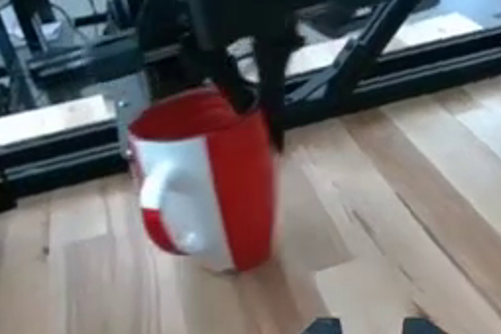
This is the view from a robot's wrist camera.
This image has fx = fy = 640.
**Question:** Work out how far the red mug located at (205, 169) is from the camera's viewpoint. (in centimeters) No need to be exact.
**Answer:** 38

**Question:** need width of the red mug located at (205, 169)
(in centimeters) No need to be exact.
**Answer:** 8

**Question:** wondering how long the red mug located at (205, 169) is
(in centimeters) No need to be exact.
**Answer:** 12

